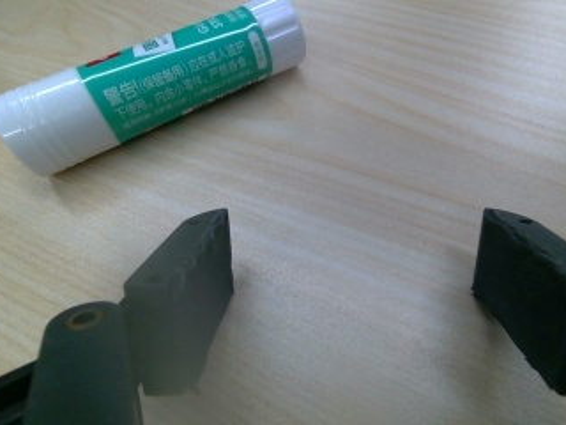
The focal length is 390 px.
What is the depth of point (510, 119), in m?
0.141
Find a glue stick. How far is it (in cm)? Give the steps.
Location: (145, 84)
Opposite edges: (5, 142), (301, 28)
Apparent size = sqrt((301 - 5)**2 + (142 - 28)**2) = 317 px
Real size ~ 9.7 cm
Distance = focal length * real size / apparent size = 390 * 9.7 / 317 = 11.9 cm
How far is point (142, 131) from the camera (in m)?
0.128
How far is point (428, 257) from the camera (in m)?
0.114
